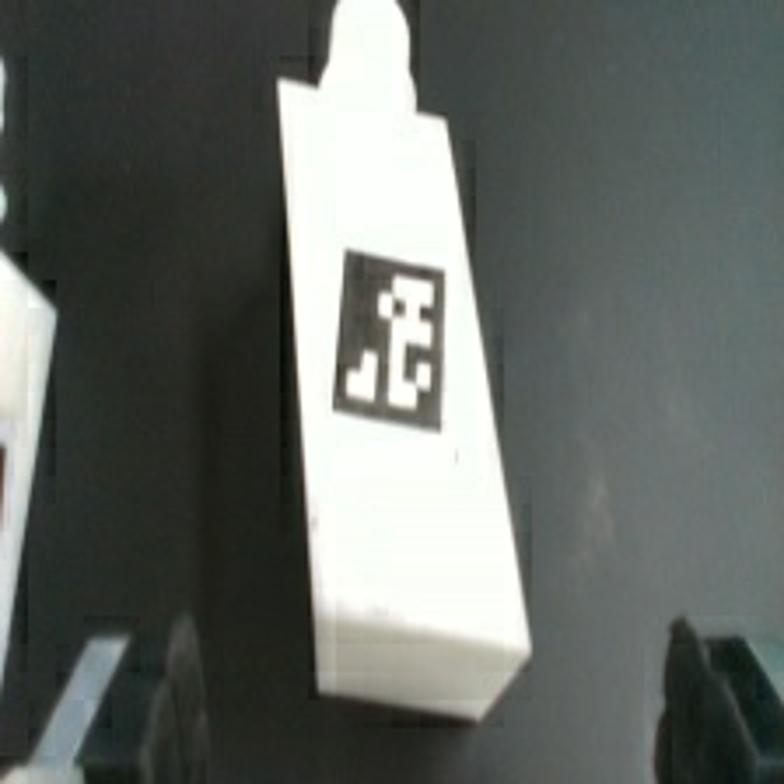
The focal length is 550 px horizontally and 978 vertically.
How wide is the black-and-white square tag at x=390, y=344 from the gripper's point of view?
1.9 cm
